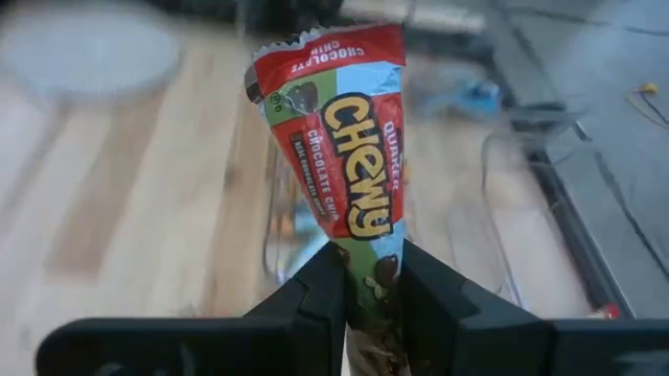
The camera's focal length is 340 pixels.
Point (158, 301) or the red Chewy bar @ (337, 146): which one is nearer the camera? The red Chewy bar @ (337, 146)
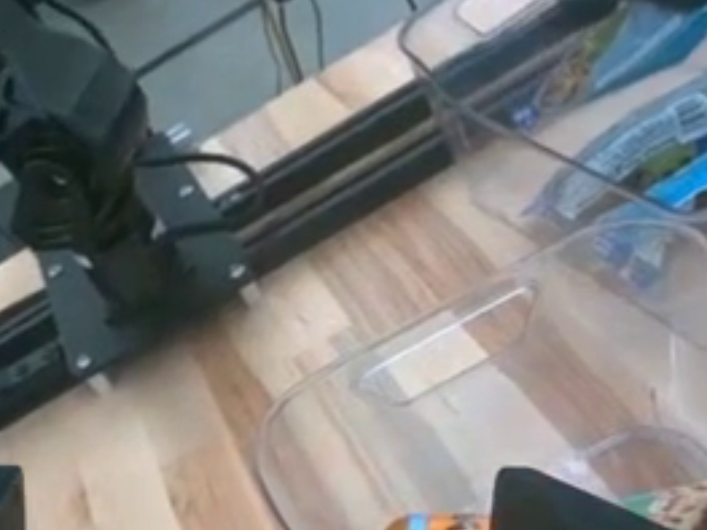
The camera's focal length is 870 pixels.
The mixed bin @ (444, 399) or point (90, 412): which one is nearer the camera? The mixed bin @ (444, 399)
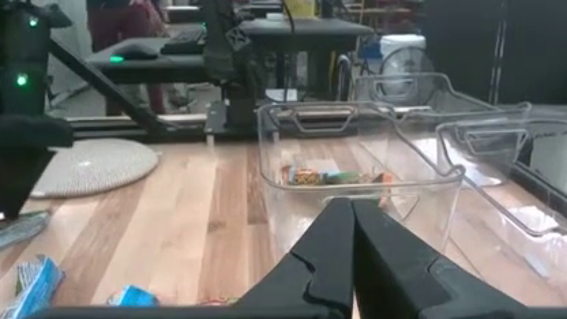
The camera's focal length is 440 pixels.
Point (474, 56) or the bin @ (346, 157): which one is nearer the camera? The bin @ (346, 157)
